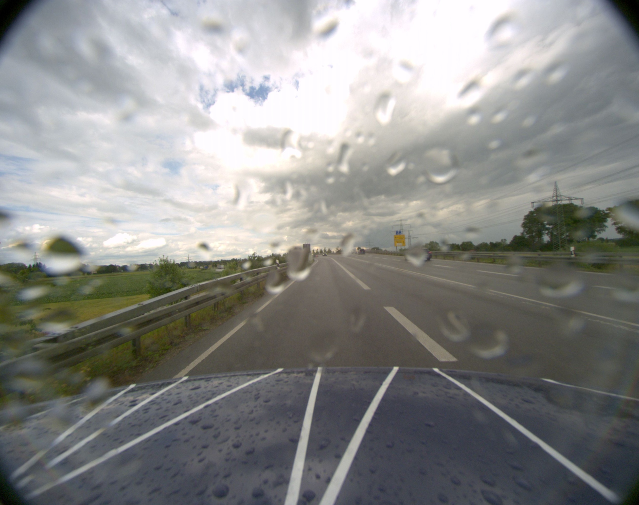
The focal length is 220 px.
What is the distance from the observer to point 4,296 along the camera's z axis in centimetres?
721

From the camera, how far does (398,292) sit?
8.68 meters

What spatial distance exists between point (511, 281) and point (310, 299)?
30.1 ft

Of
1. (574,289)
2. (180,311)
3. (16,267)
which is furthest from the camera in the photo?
(16,267)

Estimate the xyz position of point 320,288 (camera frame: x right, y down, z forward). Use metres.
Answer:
(-0.01, 1.56, 10.49)

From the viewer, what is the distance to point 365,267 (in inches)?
834

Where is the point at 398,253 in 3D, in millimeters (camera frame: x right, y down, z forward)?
(15417, -313, 44617)

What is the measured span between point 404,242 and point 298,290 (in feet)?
142

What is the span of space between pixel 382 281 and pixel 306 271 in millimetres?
9760

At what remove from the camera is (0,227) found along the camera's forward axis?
7.78 m

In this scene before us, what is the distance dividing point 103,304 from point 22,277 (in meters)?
30.7

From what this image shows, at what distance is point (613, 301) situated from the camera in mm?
6238

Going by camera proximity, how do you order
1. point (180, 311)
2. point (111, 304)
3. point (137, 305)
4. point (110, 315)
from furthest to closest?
1. point (111, 304)
2. point (137, 305)
3. point (110, 315)
4. point (180, 311)

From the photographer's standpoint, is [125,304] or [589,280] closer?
[589,280]

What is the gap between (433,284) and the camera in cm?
1008

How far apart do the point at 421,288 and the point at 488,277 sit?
4.76 m

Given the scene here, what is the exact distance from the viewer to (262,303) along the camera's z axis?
778 centimetres

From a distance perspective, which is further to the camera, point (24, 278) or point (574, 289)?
point (574, 289)

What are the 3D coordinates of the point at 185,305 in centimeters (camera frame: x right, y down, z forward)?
(-299, 110, 495)

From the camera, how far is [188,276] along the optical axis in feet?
58.0

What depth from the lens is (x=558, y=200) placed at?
7143 cm

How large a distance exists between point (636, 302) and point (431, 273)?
8.73 metres

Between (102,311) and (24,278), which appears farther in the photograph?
(102,311)
